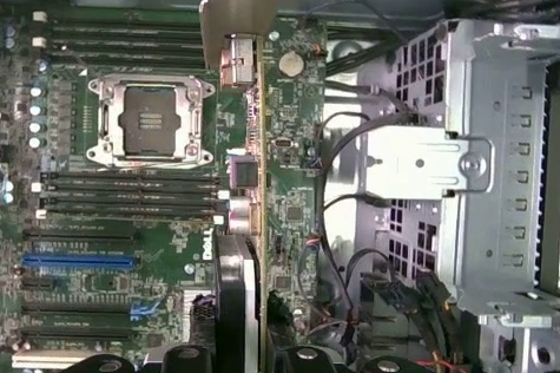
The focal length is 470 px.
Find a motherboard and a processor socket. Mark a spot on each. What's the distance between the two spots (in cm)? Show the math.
Motherboard: pixel (118, 156), depth ≈ 37.7 cm
Processor socket: pixel (150, 113), depth ≈ 37.9 cm
Offset across the image ≈ 4.3 cm
Depth offset = 37.9 - 37.7 = 0.2 cm
Total distance = √(offset across the image² + depth offset²) = √(4.3² + 0.2²) = 4.3 cm
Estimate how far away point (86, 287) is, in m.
0.384
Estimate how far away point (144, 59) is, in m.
0.378
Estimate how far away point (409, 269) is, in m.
0.360
